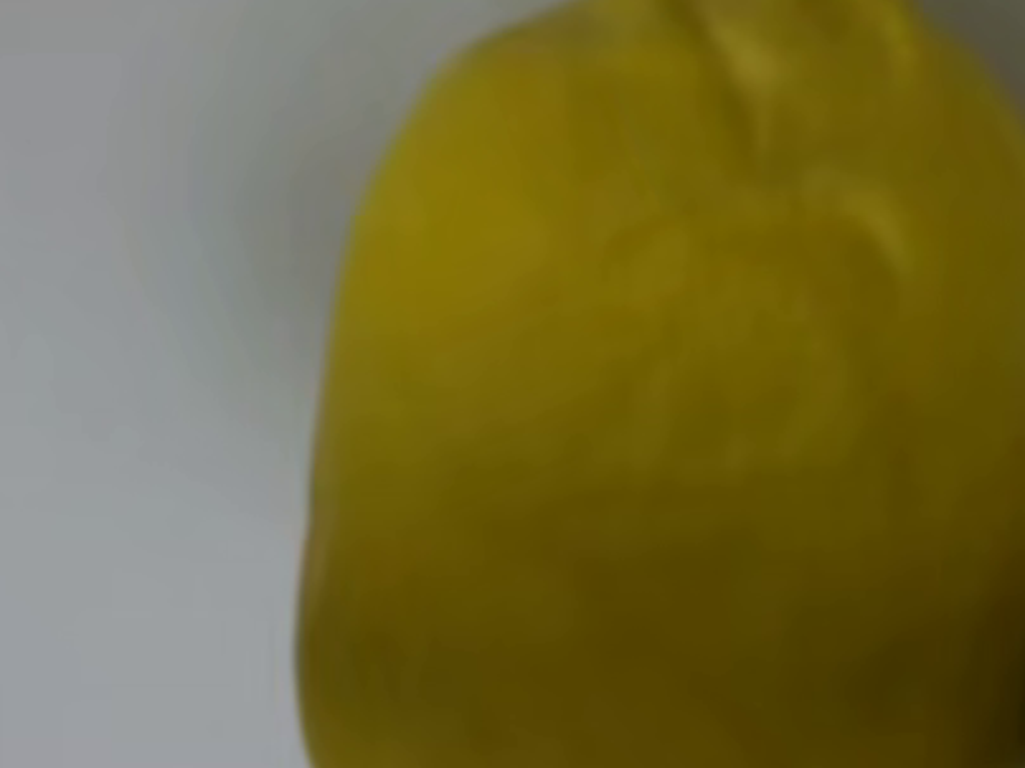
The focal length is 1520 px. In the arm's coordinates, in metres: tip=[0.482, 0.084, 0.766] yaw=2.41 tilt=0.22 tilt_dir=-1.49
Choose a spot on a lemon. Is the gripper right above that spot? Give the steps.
Lemon: pixel (701, 404)
Spot straight below the gripper: (496, 577)
Error right in the image ~ 0.015 m
Error up in the image ~ 0.019 m
Image right, in the arm's axes = (cos(yaw), sin(yaw)) = (cos(2.41), sin(2.41)) = (-0.744, 0.668)
Image up, in the arm's axes = (-sin(yaw), cos(yaw)) = (-0.668, -0.744)
Move = error right * image right + error up * image up = 0.015 * (-0.744, 0.668) + 0.019 * (-0.668, -0.744) = (-0.024, -0.004) m
New position = tip + move = (0.482, 0.084) + (-0.024, -0.004) = (0.458, 0.080) m
Distance to move = sqrt((-0.024)**2 + (-0.004)**2) = 0.024 m
Lined up (within 0.02 m)? 0.024 >= 0.02, so no
